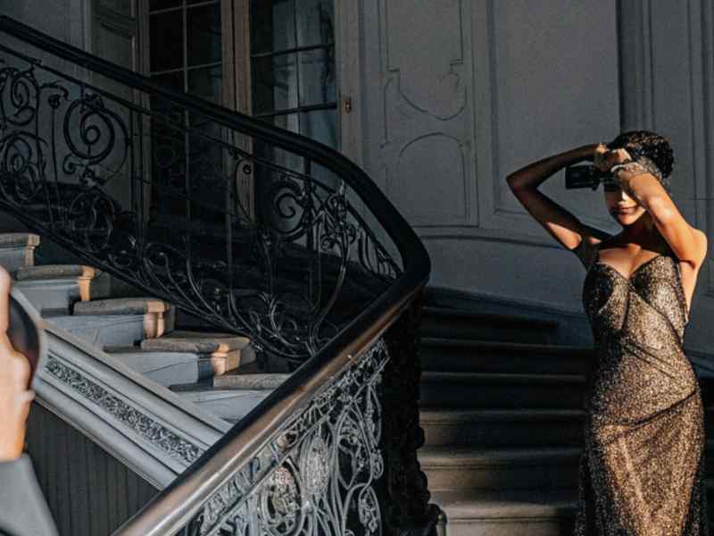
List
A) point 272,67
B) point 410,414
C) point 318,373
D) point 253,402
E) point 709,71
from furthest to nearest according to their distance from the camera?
1. point 272,67
2. point 709,71
3. point 253,402
4. point 410,414
5. point 318,373

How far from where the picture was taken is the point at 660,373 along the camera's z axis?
286 centimetres

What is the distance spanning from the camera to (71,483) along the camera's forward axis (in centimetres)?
193

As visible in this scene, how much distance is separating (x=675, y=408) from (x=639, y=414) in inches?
3.4

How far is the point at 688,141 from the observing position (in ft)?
16.6

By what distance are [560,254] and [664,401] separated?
8.06 feet

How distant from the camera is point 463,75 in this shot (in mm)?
5543

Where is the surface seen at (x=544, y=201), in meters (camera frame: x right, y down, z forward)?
(0.46, -0.16, 3.18)

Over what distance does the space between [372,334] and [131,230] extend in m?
1.80

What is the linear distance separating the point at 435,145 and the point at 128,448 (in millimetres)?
2705

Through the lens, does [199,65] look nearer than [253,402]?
No

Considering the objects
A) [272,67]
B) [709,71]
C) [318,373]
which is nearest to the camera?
[318,373]

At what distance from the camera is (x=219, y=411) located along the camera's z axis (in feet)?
11.6

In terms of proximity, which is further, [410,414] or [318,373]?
[410,414]

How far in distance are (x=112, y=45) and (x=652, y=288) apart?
4.16 metres

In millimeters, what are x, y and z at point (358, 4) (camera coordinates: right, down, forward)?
(3, -1180, 5742)

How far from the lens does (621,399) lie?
113 inches

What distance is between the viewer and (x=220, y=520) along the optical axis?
6.38ft

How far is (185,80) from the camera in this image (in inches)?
256

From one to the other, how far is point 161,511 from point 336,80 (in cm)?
448

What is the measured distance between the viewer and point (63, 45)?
3260 mm

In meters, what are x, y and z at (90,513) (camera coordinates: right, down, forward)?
(-0.67, 0.61, 3.15)

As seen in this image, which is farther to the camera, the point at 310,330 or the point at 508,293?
the point at 508,293
